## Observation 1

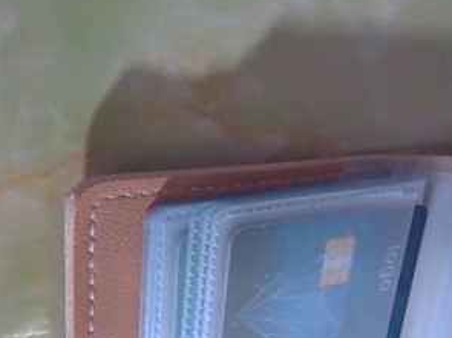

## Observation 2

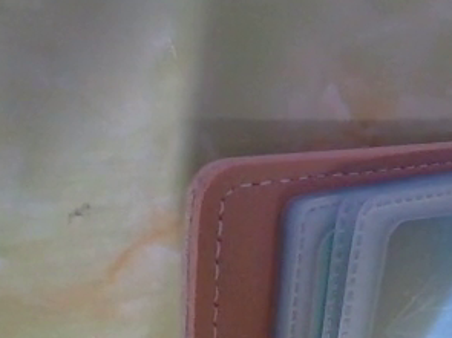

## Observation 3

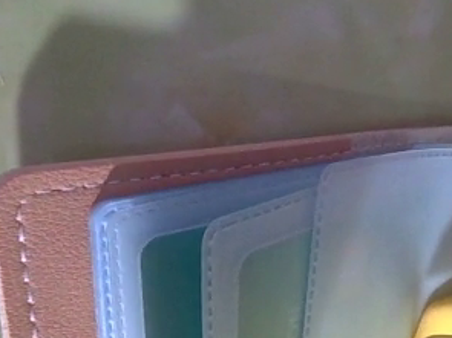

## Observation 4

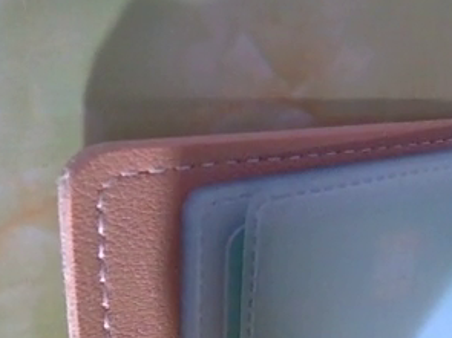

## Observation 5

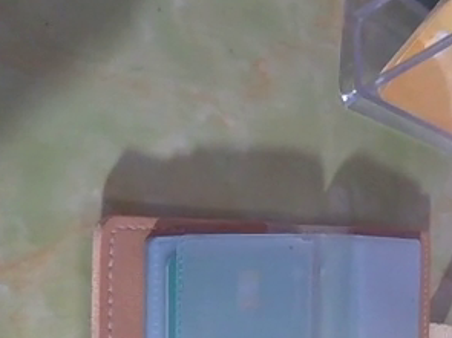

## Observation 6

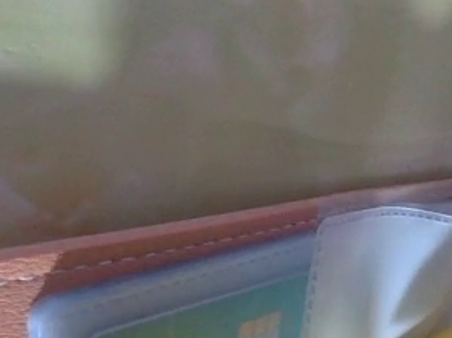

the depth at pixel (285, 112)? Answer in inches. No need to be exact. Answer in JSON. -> {"estimate_in": 4}
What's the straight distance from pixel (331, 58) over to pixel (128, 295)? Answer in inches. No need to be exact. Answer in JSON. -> {"estimate_in": 2}
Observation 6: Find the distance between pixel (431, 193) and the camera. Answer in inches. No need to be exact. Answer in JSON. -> {"estimate_in": 5}
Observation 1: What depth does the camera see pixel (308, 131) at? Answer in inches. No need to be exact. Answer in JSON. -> {"estimate_in": 5}
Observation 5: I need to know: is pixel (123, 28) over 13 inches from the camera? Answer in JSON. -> {"estimate": false}
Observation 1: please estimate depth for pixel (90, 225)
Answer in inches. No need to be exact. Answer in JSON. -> {"estimate_in": 4}
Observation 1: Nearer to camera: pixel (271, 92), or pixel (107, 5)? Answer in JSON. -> {"estimate": "pixel (107, 5)"}
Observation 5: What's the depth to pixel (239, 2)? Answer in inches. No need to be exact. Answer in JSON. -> {"estimate_in": 7}
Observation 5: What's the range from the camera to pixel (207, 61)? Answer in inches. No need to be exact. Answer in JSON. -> {"estimate_in": 7}
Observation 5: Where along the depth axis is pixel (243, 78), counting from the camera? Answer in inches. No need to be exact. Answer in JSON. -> {"estimate_in": 7}
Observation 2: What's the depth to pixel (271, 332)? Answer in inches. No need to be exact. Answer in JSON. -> {"estimate_in": 3}
